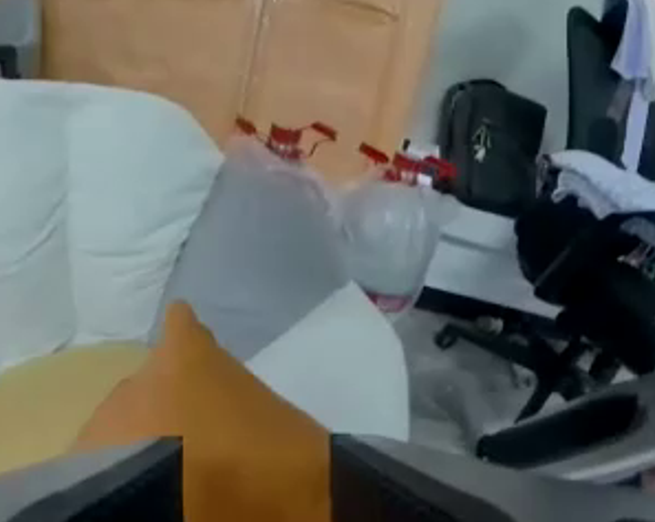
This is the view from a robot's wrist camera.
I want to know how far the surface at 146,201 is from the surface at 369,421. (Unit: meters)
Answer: 0.413 meters
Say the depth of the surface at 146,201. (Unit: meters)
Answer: 0.398 meters
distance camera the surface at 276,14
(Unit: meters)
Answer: 0.661 meters
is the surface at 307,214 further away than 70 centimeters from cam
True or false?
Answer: false
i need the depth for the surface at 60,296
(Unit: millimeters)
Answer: 363 millimeters
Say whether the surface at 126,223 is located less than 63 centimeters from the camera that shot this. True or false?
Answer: true
